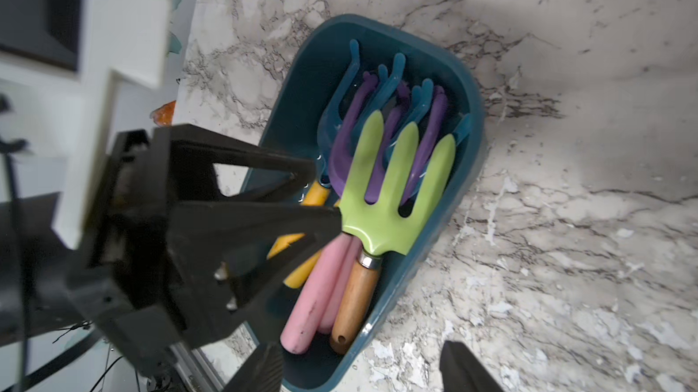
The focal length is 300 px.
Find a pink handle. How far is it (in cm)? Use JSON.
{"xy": [297, 334], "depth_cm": 23.9}
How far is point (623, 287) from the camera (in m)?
0.16
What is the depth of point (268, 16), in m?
0.37
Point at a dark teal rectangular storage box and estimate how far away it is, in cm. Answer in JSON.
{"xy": [315, 371], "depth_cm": 22.8}
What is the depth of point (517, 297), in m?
0.19
